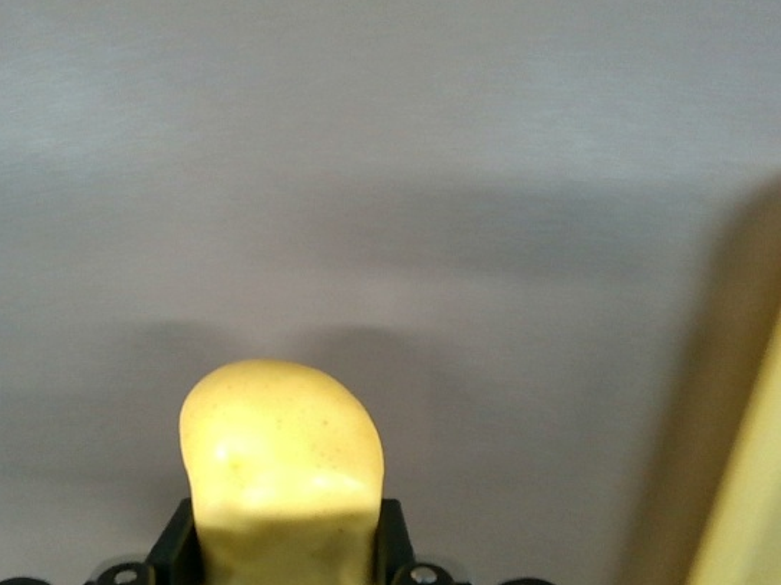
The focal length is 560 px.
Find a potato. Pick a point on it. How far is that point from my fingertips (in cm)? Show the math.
Where the fingertips would meet: pixel (290, 553), depth ≈ 16.4 cm
Potato: pixel (281, 508), depth ≈ 13.3 cm
Forward = object depth − fingertip depth = 13.3 − 16.4 = -3.1 cm
Right of the fingertips ≈ 0.0 cm
Down from the fingertips ≈ -2.3 cm
Straight-line distance = √(forward² + right² + down²) = √((-3.1)² + 0.0² + (-2.3)²) = 3.9 cm
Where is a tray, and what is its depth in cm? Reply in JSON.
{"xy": [738, 565], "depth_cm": 23.6}
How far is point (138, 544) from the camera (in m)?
0.232
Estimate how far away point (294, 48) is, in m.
0.178
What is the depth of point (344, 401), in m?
0.147
